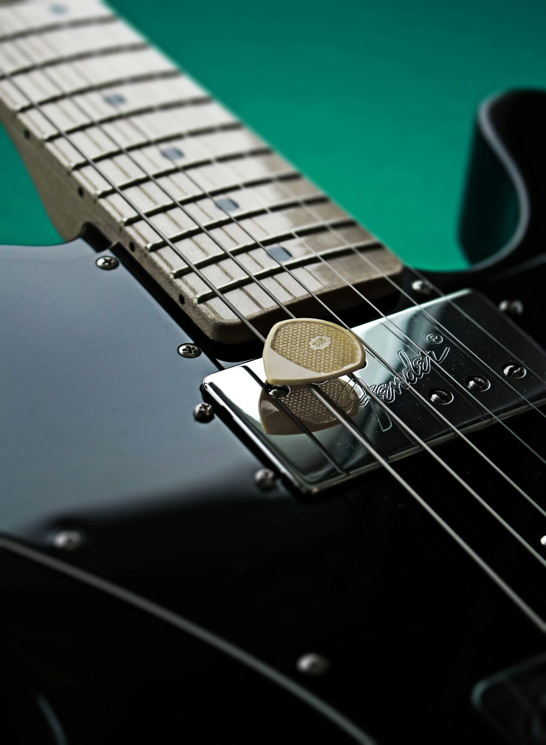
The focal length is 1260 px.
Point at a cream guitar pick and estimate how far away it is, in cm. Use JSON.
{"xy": [310, 352], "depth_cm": 32.9}
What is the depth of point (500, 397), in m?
0.34
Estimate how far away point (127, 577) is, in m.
0.29
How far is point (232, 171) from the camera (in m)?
0.40
